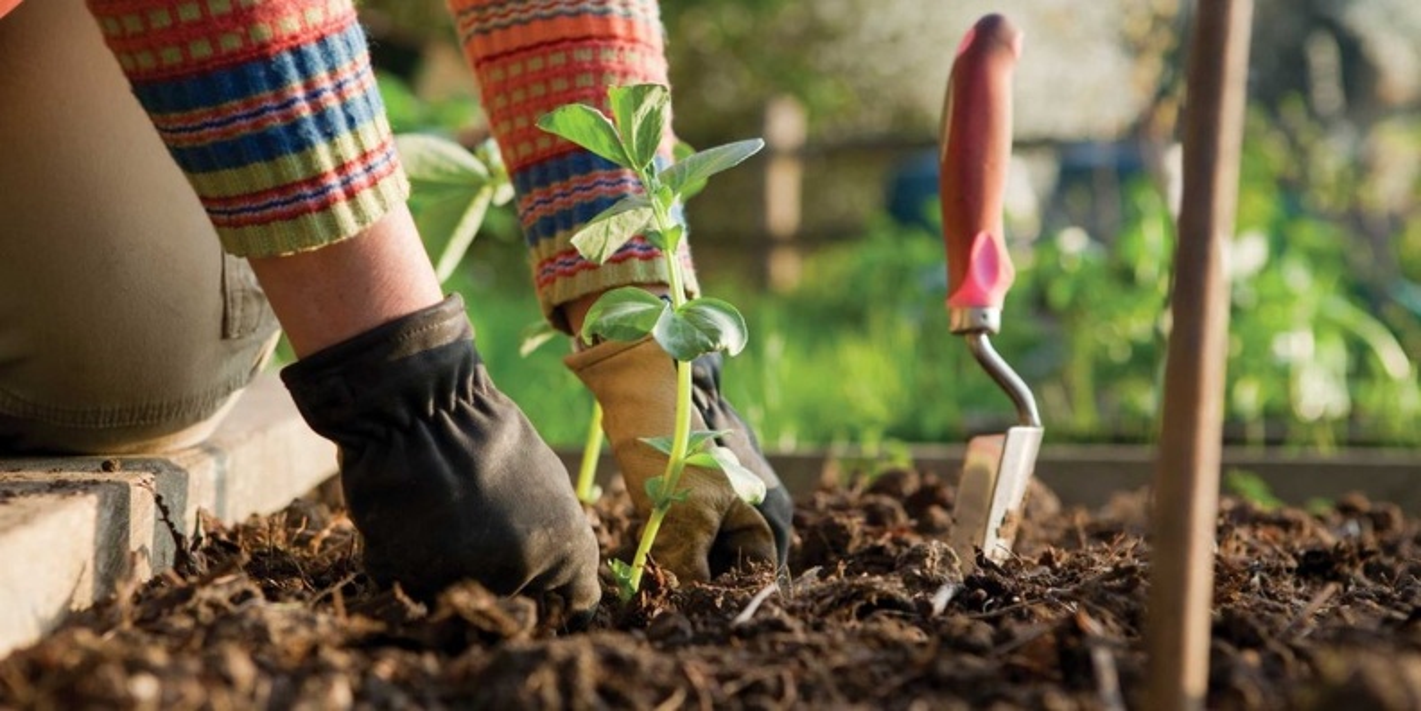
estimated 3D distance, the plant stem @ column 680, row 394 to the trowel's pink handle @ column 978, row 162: 22.2 centimetres.
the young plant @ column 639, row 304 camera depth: 97.0 centimetres.
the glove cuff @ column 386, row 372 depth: 92.1 centimetres.
